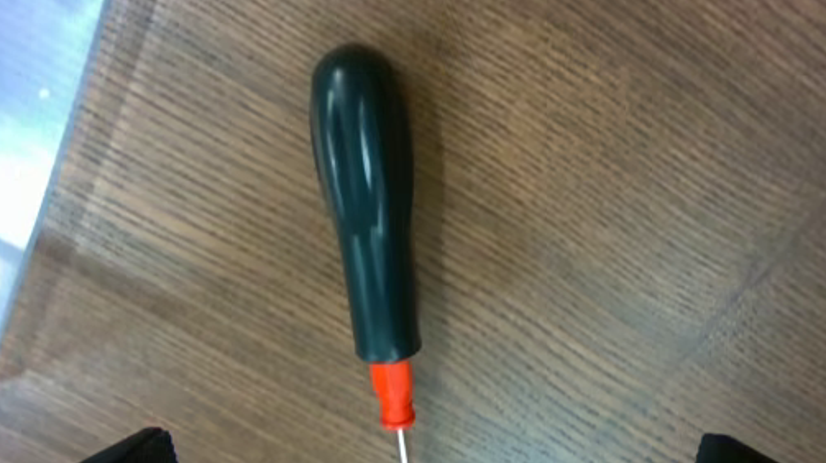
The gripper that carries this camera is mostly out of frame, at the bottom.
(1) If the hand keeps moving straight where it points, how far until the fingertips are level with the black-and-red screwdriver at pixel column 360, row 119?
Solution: Roughly 0.047 meters.
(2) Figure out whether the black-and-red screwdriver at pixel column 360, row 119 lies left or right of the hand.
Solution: I'd say left.
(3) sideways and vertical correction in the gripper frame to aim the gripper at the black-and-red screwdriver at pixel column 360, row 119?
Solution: The gripper should go 0.017 meters to the left and 0.052 meters up.
